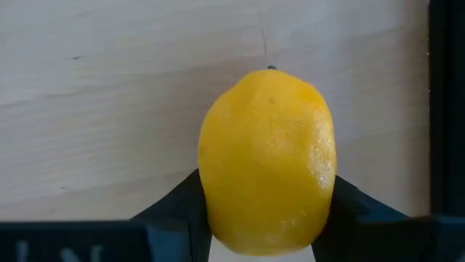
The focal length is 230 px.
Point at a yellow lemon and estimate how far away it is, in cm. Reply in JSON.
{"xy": [267, 148], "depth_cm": 7.0}
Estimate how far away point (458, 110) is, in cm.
10.5
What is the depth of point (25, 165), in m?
0.114
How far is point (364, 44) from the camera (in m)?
0.102
